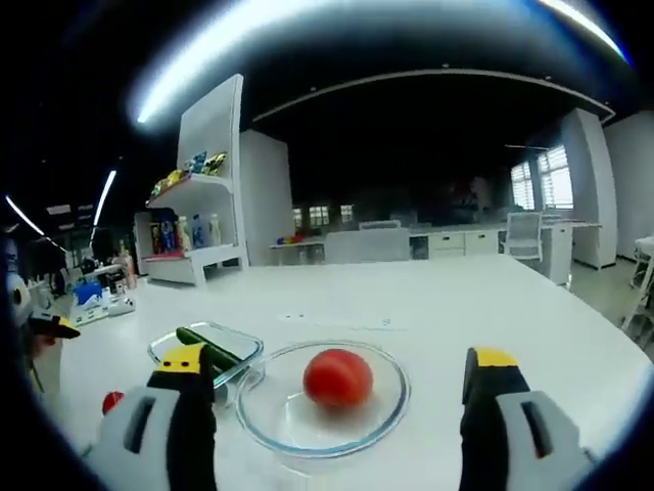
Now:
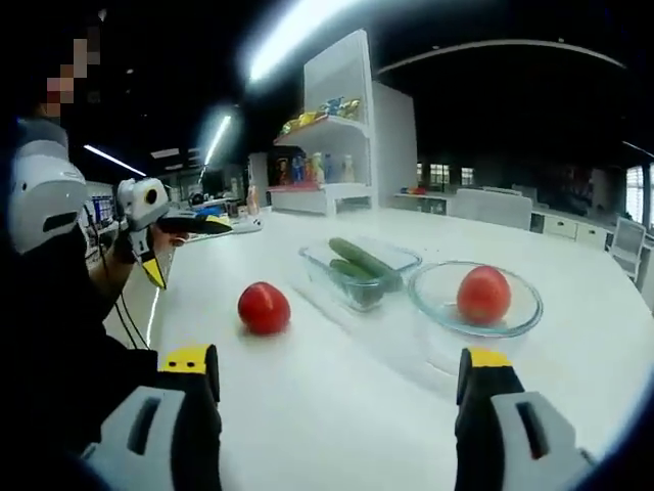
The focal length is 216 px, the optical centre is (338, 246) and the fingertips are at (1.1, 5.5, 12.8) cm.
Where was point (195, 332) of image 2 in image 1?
out of view
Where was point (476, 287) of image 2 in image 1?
[321, 380]
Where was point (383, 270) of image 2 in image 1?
[230, 363]
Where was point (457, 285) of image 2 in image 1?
[301, 377]
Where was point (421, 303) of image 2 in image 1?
[249, 424]
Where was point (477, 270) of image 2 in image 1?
[320, 357]
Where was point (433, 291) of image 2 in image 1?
[283, 376]
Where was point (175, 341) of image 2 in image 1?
out of view
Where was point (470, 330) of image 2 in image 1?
[312, 451]
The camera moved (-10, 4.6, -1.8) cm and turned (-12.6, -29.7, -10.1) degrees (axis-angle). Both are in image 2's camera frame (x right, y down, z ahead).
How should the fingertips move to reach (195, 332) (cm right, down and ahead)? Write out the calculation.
Match in image 1: out of view, so can't triangulate
Depth ~ 23.6 cm
Right of the camera ~ -20.0 cm
Down from the camera ~ 12.1 cm
From the fingertips = (right, down, depth) - fingertips = (-20.0, 12.1, 23.6) - (1.1, 5.5, 12.8) = (-21.1, 6.6, 10.8) cm
If I closed now, would that point be between the fingertips? no
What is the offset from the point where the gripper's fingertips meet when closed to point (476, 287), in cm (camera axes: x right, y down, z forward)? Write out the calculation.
Match in image 1: (321, 380)
Lens distortion: too large to triangulate
Depth ~ 21.4 cm
Right of the camera ~ 16.4 cm
Down from the camera ~ 4.9 cm
From the fingertips = (right, down, depth) - fingertips = (16.4, 4.9, 21.4) - (1.1, 5.5, 12.8) = (15.3, -0.6, 8.6) cm
If I closed now, would that point be between the fingertips? no
